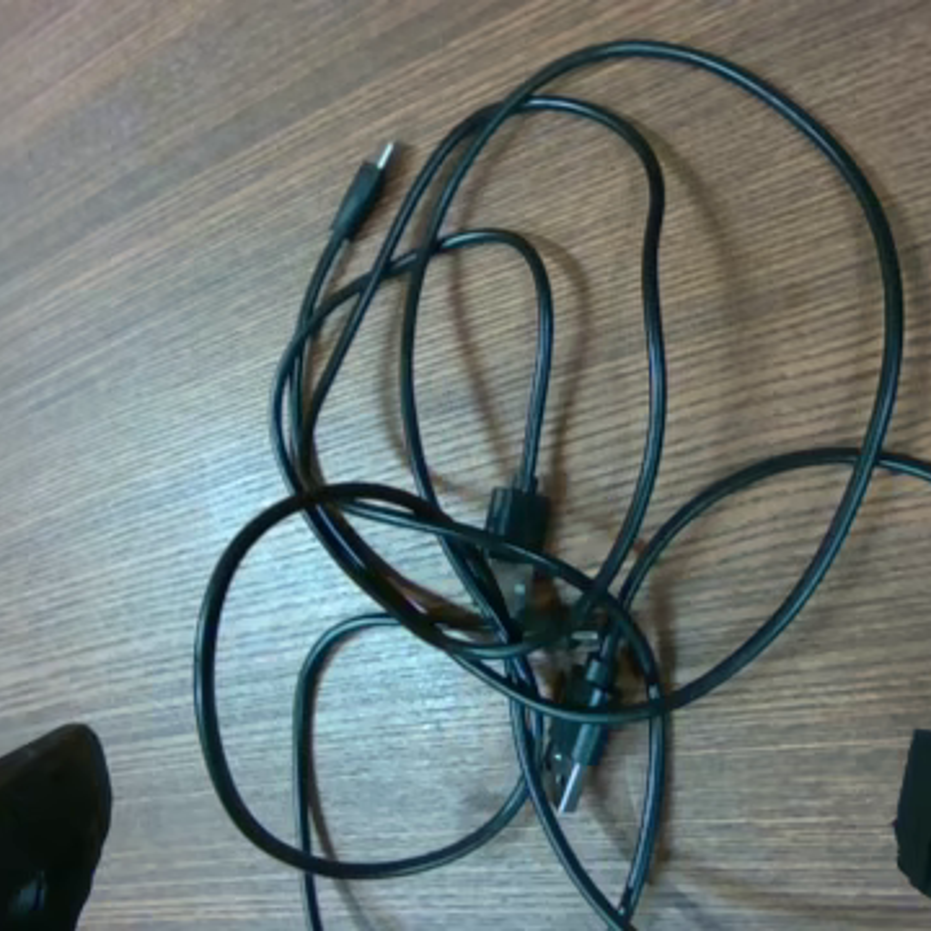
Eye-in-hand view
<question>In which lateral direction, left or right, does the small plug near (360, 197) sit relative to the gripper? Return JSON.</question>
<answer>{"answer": "left"}</answer>
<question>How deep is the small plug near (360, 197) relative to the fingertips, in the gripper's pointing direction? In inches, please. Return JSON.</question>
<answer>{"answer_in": 6.5}</answer>
